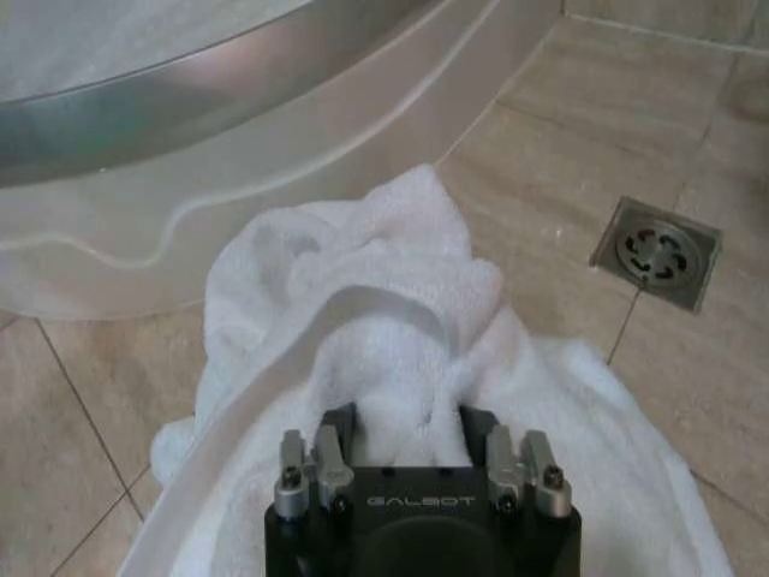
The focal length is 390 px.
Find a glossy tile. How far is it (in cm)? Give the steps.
Pixel: (135, 369)
Edge pixels: (123, 321), (139, 472)
Apparent size = sqrt((139 - 123)**2 + (472 - 321)**2) = 152 px
Actual size ~ 16.0 cm
Depth = focal length * actual size / apparent size = 390 * 16.0 / 152 = 41.1 cm
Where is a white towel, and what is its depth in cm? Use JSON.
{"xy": [362, 301], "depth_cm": 21.9}
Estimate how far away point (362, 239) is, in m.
0.259
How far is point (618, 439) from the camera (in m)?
0.201
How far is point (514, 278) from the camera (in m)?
0.436
